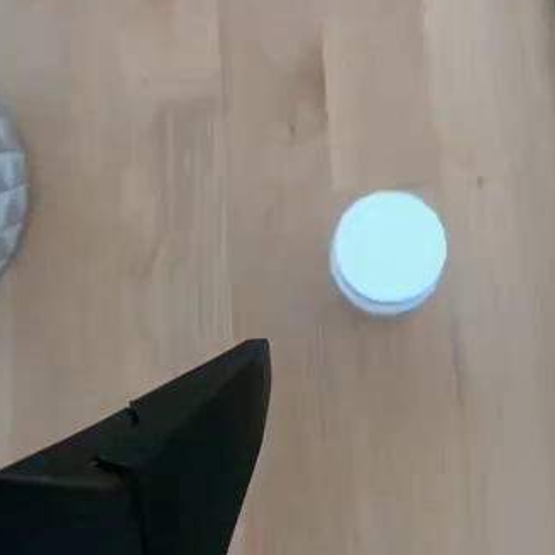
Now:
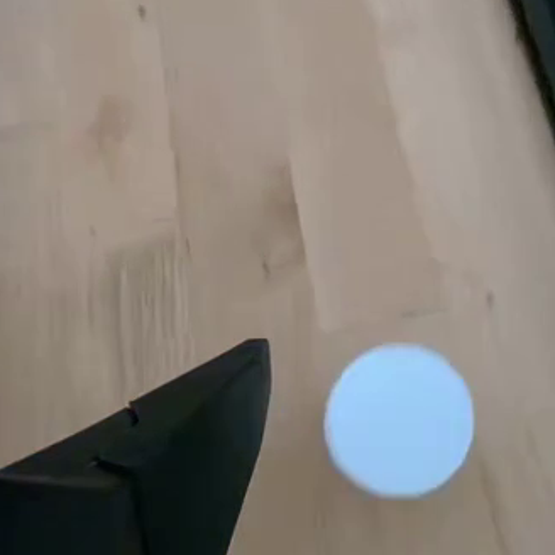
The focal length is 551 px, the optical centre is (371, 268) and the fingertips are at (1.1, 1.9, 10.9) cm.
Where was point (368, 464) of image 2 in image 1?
[360, 275]
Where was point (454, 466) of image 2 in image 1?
[425, 287]
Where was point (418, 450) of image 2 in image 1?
[400, 270]
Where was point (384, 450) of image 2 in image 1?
[374, 267]
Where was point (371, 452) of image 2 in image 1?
[364, 267]
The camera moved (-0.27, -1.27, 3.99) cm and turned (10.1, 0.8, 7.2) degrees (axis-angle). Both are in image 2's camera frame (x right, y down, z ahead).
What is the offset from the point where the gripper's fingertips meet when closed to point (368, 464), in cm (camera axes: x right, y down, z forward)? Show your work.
In image 1: (360, 275)
Lens distortion: small
Corrected for the turn = (360, 275) rotated by (-10.1, -0.8, -7.2) degrees = (359, 375)
Shift in y = 375 - 464 = -89 px
Pixels from centre = 375 - 268 = 107 px
Depth = (focal length · move down - pixels from centre · move ahead) / shift = (551 · (-1.27) - 107 · 3.99) / (-89) = (-699.77 - 426.93) / (-89) = -1126.7 / (-89) = 12.7 cm
Right of the camera = (x - centre x) · depth / focal length = (368 - 371) · 12.7 / 551 = -0.1 cm
Down from the camera = (y - centre y) · depth / focal length = (464 - 268) · 12.7 / 551 = 4.5 cm
Offset = (right, down, depth) - fingertips = (-0.1, 4.5, 12.7) - (1.1, 1.9, 10.9) = (-1.2, 2.6, 1.8) cm
If I closed now, would that point be between the fingertips? no
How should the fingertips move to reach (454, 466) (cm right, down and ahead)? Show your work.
In image 1: (425, 287)
Lens distortion: small
Corrected for the turn = (425, 287) rotated by (-10.1, -0.8, -7.2) degrees = (426, 379)
Shift in y = 379 - 466 = -87 px
Pixels from centre = 379 - 268 = 111 px
Depth = (focal length · move down - pixels from centre · move ahead) / shift = (551 · (-1.27) - 111 · 3.99) / (-87) = (-699.77 - 442.89) / (-87) = -1142.66 / (-87) = 13.1 cm
Right of the camera = (x - centre x) · depth / focal length = (454 - 371) · 13.1 / 551 = 2.0 cm
Down from the camera = (y - centre y) · depth / focal length = (466 - 268) · 13.1 / 551 = 4.7 cm
Offset = (right, down, depth) - fingertips = (2.0, 4.7, 13.1) - (1.1, 1.9, 10.9) = (0.9, 2.8, 2.2) cm
If I closed now, would that point be between the fingertips? no
